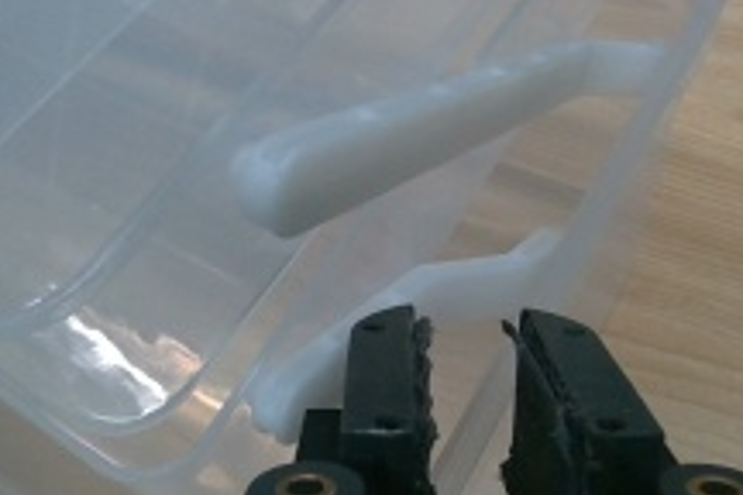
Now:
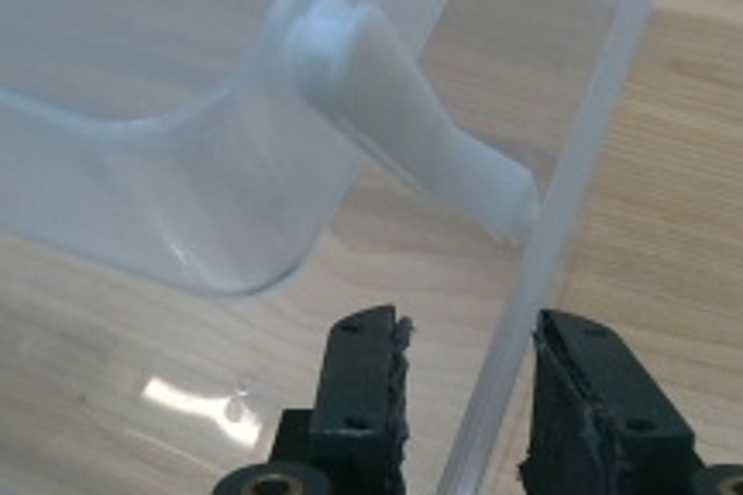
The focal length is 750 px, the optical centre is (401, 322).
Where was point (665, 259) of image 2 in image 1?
[725, 296]
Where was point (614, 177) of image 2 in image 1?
[678, 216]
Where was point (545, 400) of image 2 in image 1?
on the gripper
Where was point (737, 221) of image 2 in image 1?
out of view
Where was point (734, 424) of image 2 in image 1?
out of view
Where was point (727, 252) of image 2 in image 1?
out of view
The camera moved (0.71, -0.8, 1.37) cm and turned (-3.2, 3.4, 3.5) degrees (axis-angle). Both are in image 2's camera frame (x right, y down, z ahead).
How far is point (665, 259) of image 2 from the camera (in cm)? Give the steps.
Match in image 1: (725, 296)
Lens distortion: small
Corrected for the turn = (725, 296) rotated by (3.2, -3.4, -3.5) degrees = (671, 237)
Disparity in y = 237 − 259 = -22 px
Pixels from centre = 237 − 322 = -85 px
Depth = (focal length × move down − pixels from centre × move ahead) ÷ disparity = (750 × (-0.8) − (-85) × 1.37) ÷ (-22) = (-600 − (-116.45)) ÷ (-22) = -483.55 ÷ (-22) = 22.0 cm
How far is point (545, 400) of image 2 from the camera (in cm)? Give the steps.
Match in image 1: it moves with the camera, so can't triangulate
Estimated depth ≈ 9.7 cm
